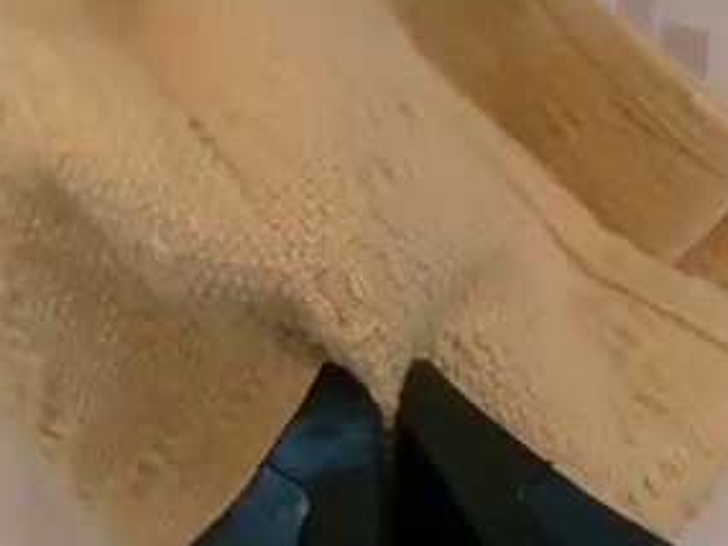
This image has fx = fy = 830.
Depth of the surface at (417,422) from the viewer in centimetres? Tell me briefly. 8.6 centimetres from the camera.
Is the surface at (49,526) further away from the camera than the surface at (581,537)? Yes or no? Yes.
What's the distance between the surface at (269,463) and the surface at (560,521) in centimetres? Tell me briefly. Best guess: 2.5 centimetres.
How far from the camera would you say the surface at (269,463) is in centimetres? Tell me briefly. Close to 7.5 centimetres.
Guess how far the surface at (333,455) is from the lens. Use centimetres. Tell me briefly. About 7.7 centimetres from the camera.
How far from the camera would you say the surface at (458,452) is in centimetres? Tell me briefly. I'd say 7.9 centimetres.
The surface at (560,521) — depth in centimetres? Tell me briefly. The surface at (560,521) sits about 6.7 centimetres away.
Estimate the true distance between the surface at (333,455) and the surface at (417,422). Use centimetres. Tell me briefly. 1.3 centimetres or so.
